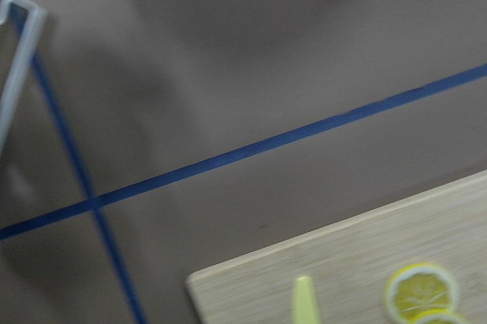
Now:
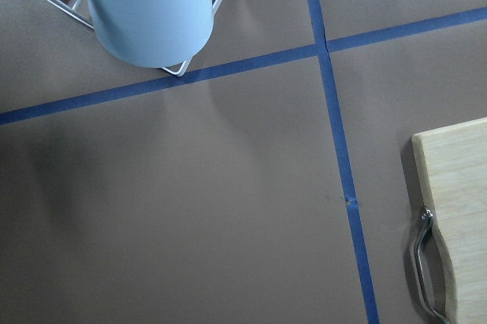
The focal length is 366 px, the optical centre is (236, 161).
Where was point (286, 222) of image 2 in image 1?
out of view
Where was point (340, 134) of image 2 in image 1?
[126, 279]
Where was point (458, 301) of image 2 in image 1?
out of view
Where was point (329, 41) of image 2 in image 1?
[99, 196]
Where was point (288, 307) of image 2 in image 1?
out of view
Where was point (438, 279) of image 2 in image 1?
out of view
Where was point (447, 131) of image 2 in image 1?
[213, 274]
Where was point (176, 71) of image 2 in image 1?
out of view
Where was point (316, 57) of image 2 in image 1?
[90, 212]
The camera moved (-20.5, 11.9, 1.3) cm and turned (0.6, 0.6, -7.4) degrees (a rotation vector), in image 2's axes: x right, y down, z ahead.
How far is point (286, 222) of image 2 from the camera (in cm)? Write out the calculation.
Same point in image 1: out of view, so can't triangulate
Depth ≈ 32.0 cm
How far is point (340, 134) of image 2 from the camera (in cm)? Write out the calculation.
Same point in image 1: (126, 279)
Lens distortion: small
Without the rotation = (126, 279) rotated by (-0.6, -0.6, 7.4) degrees = (107, 268)
Parallax in x = 107 - 340 = -233 px
Pixels from centre = 107 - 236 = -129 px
Depth = (focal length · move right - pixels from centre · move ahead) / parallax = (366 · (-20.5) - (-129) · 1.3) / (-233) = (-7503 - (-167.7)) / (-233) = -7335.3 / (-233) = 31.5 cm
